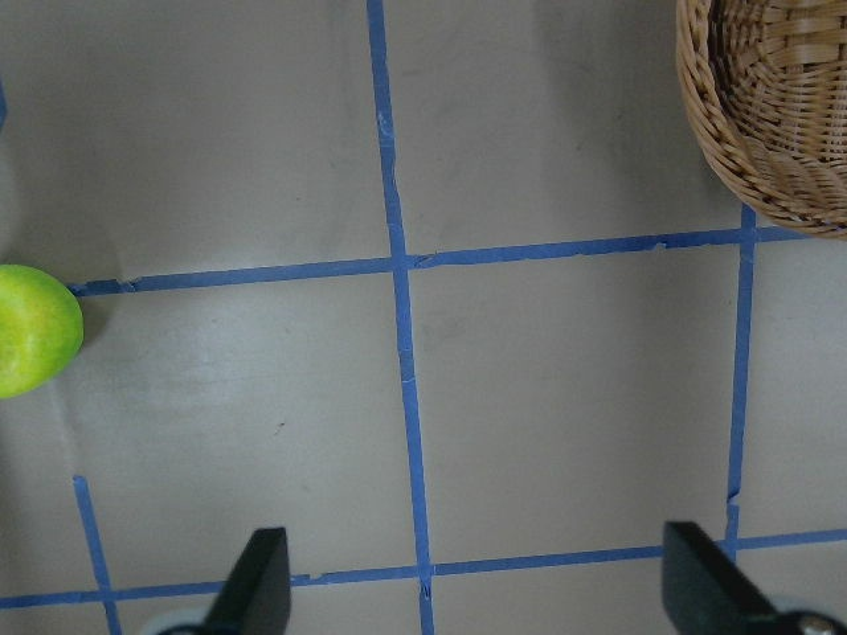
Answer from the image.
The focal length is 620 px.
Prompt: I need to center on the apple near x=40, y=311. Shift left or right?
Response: left

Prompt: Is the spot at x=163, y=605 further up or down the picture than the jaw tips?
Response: down

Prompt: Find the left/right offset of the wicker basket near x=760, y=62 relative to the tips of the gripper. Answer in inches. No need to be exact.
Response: right 8

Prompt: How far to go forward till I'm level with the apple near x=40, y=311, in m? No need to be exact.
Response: 0.21

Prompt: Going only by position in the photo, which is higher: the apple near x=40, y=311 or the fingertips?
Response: the apple near x=40, y=311

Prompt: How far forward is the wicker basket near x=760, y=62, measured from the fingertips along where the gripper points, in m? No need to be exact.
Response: 0.24

